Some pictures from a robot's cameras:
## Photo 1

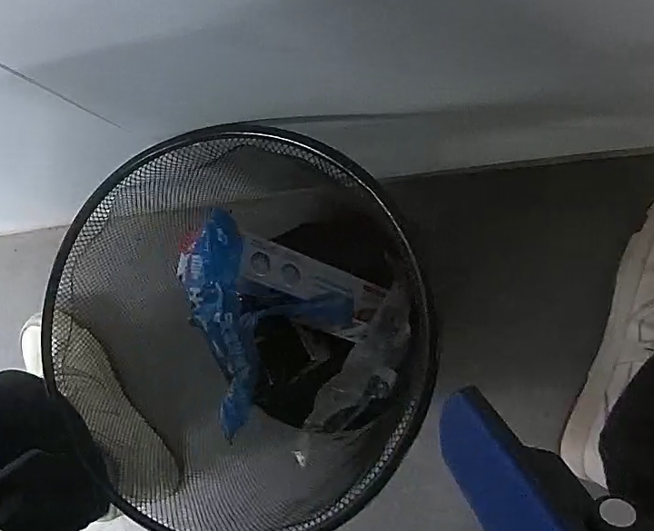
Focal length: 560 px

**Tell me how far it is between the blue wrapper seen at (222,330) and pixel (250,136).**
around 15.7 centimeters

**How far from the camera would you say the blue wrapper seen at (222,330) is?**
around 40.3 centimeters

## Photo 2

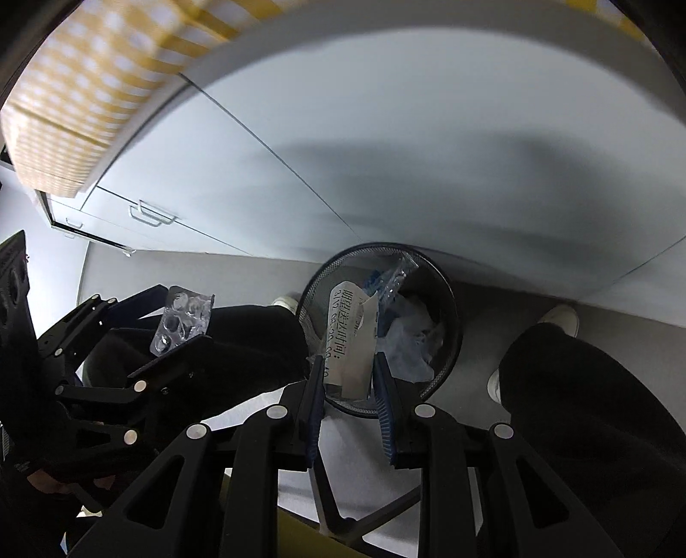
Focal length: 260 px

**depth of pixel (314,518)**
around 57.3 centimeters

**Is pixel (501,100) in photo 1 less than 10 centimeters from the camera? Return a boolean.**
false

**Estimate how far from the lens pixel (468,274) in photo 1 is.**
around 52.1 centimeters

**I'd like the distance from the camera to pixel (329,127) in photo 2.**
around 15.3 centimeters

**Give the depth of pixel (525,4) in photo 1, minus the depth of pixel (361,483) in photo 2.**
-34.8 centimeters

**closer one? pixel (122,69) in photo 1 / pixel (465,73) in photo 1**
pixel (122,69) in photo 1

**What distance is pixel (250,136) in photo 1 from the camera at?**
around 30.9 centimeters

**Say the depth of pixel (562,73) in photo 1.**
around 27.5 centimeters

